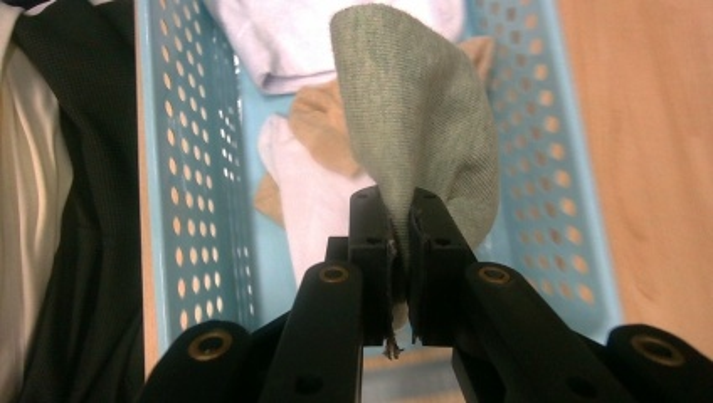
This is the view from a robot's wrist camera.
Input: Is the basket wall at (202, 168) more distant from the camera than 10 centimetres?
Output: Yes.
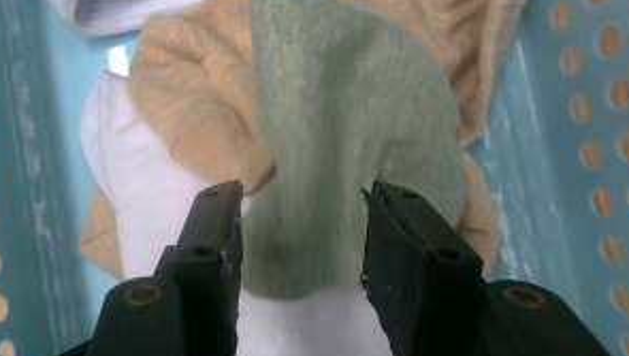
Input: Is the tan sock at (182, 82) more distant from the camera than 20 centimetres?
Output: No.
